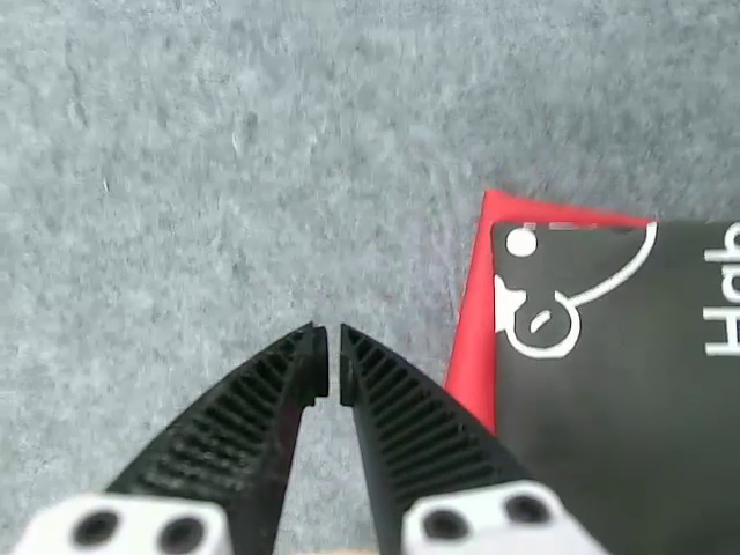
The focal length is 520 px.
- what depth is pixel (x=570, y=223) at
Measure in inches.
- 8.8 inches.
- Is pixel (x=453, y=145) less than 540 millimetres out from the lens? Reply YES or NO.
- YES.
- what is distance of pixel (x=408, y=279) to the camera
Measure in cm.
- 23.9 centimetres.
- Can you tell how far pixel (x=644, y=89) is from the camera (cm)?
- 22.6 centimetres.
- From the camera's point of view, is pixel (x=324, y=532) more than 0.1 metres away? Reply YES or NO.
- YES.
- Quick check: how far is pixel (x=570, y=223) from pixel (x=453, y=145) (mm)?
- 61 millimetres.
